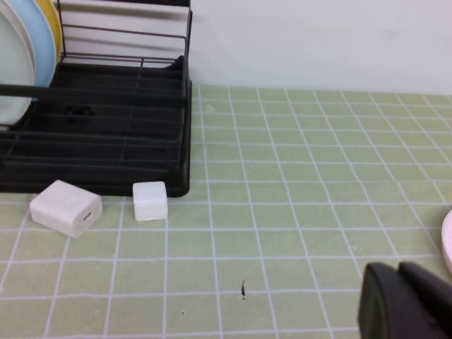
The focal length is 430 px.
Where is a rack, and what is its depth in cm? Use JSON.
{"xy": [107, 128], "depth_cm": 55.6}
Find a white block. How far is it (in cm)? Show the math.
Pixel: (65, 207)
Endpoints: (36, 197), (95, 220)
Apparent size = sqrt((95 - 36)**2 + (220 - 197)**2) = 63 px
True size ~ 6.2 cm
Distance = focal length * true size / apparent size = 430 * 6.2 / 63 = 42.3 cm
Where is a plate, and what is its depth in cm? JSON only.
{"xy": [29, 10], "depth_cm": 48.5}
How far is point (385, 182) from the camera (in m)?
0.561
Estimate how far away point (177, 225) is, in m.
0.463
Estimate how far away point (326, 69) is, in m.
0.729
